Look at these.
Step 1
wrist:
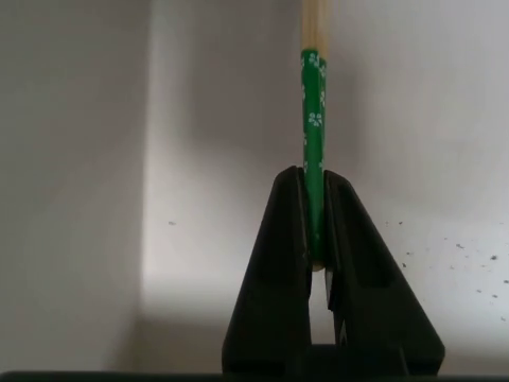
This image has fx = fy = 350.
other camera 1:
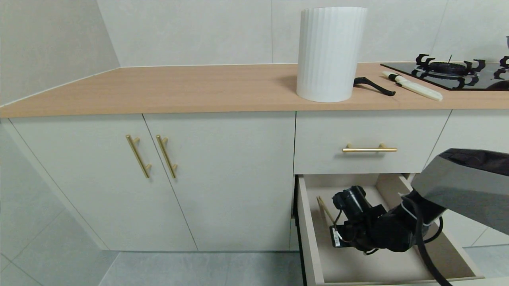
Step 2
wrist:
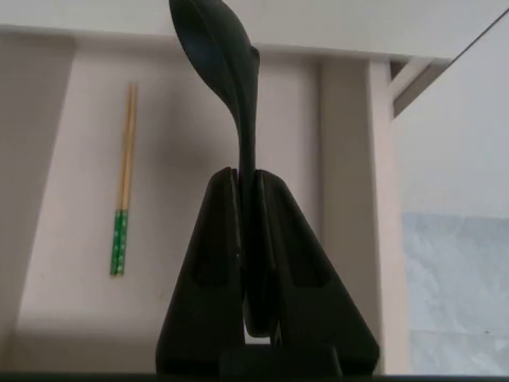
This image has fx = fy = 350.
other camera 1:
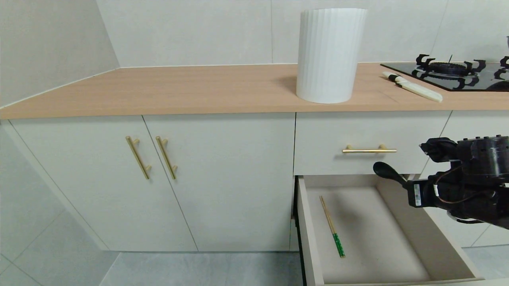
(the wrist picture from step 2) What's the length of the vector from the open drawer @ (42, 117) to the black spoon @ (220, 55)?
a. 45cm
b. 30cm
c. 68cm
b.
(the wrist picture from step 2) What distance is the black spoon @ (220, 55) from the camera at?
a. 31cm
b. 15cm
b.
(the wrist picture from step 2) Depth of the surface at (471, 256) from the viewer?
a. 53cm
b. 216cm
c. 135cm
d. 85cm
d.
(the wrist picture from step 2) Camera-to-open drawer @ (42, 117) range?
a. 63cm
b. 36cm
b.
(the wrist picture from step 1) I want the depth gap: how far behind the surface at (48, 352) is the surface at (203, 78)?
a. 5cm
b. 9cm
a.
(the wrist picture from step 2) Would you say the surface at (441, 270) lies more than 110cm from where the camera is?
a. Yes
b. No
b.
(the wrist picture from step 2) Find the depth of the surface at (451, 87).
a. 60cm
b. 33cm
b.
